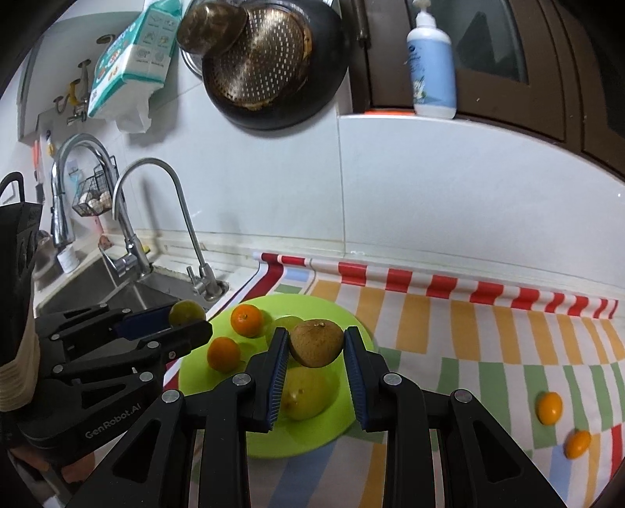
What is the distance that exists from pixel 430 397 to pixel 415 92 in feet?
1.071

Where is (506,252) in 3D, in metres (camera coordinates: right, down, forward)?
(0.275, -0.024, 0.268)

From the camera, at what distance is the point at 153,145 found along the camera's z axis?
0.395m

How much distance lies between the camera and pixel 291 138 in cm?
30.3

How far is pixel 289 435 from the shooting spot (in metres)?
0.174

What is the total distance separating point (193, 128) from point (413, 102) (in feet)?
1.224

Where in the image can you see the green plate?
(350, 320)

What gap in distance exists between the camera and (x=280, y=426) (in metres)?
0.185

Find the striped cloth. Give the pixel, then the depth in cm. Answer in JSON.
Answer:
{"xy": [468, 351], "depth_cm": 23.7}

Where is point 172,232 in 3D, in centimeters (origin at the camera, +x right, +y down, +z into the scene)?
(-35.6, -9.2, 51.8)

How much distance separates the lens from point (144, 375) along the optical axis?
79 mm

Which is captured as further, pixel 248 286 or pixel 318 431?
pixel 248 286

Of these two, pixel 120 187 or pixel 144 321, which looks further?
pixel 120 187

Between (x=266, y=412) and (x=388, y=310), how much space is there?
280 mm

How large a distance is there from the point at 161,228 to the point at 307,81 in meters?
0.521

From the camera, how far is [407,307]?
1.042 ft

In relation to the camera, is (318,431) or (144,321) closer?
(144,321)

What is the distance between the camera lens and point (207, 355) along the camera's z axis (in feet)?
0.780

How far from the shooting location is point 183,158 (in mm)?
387
